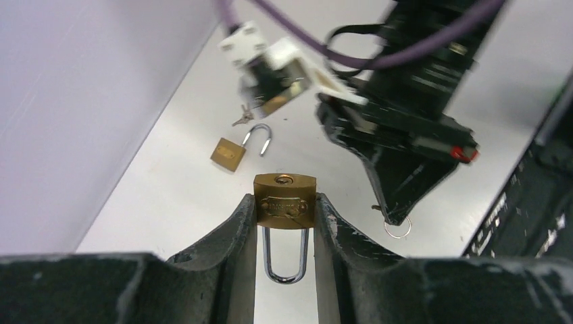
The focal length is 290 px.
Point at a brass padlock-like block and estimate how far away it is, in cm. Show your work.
Position in the image: (285, 192)
Opposite edges: (285, 174), (285, 229)
Apparent size = 229 - 174 = 55 px
True size ~ 2.7 cm
Depth = focal length * true size / apparent size = 290 * 2.7 / 55 = 14.2 cm
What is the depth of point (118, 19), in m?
0.61
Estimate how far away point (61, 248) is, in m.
0.73
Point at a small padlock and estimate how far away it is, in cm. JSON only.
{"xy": [230, 152], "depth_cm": 57.9}
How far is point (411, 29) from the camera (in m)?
0.17
